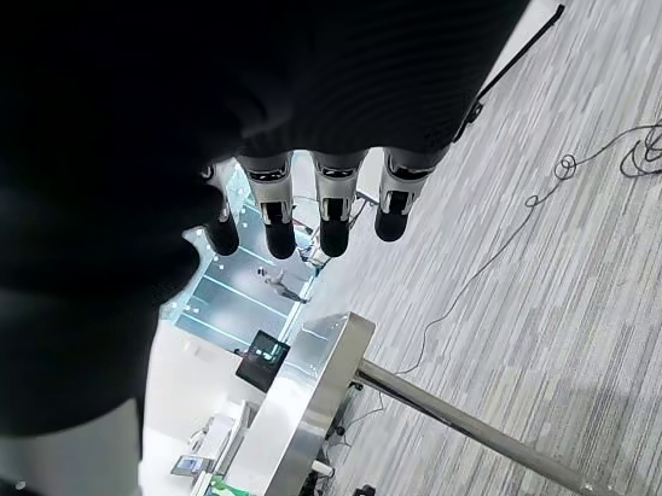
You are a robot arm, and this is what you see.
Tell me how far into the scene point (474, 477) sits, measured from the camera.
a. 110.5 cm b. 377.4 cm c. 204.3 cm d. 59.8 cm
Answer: a. 110.5 cm
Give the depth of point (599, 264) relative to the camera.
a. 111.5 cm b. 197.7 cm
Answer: a. 111.5 cm
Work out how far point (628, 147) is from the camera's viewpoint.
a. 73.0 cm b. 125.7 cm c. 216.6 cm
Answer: b. 125.7 cm
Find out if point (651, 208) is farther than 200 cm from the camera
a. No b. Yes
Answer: a. No
